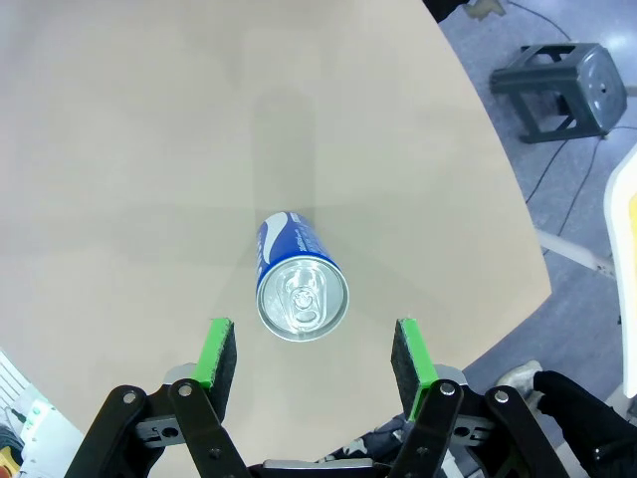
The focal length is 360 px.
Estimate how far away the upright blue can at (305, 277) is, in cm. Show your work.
Actual span ≈ 4.7 cm
Edges: (257, 277), (343, 277)
Apparent span = 343 − 257 = 86 px
Distance from the camera = focal length × actual span / apparent span = 360 × 4.7 / 86 = 19.7 cm
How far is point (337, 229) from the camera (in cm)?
32.5
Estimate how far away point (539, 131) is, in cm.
114.5
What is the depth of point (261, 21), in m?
0.263
